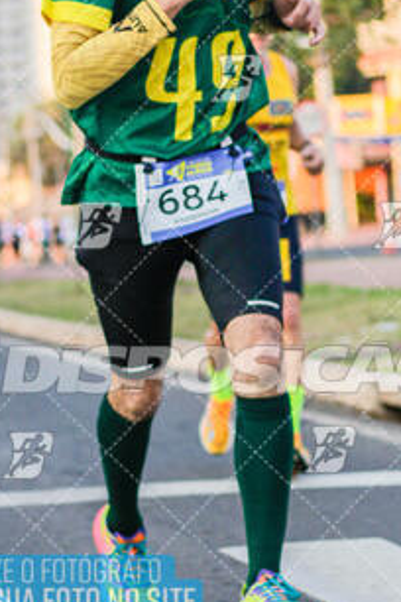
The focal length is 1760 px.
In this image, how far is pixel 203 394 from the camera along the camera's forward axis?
11088 mm

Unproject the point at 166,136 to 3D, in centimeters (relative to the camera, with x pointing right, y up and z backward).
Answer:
(-8, 39, -413)

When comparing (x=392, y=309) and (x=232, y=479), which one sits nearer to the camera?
(x=232, y=479)

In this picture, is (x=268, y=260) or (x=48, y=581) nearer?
(x=268, y=260)

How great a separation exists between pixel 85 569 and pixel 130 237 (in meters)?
1.35

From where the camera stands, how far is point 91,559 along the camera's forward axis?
5240 millimetres

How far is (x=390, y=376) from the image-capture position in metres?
9.93

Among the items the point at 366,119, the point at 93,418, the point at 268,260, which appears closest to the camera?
the point at 268,260

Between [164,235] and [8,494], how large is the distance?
291 cm

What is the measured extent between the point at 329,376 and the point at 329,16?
29.4 feet

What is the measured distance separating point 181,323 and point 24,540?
10.8 meters

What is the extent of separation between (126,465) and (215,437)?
3102 millimetres

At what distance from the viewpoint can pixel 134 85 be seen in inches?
162

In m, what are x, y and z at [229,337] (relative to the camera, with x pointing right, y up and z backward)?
(0.07, -0.09, -4.12)

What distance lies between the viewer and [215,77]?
13.5ft

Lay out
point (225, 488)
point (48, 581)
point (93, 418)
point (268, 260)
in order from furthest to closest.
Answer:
point (93, 418), point (225, 488), point (48, 581), point (268, 260)

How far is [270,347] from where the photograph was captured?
4075mm

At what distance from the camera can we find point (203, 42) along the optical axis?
4117 millimetres

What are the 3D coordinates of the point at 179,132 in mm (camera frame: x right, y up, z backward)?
(-49, 396, -4130)

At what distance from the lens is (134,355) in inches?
172

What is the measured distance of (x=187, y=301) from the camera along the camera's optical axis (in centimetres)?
2017

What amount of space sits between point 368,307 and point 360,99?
25.8 m

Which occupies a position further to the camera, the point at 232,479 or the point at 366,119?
the point at 366,119
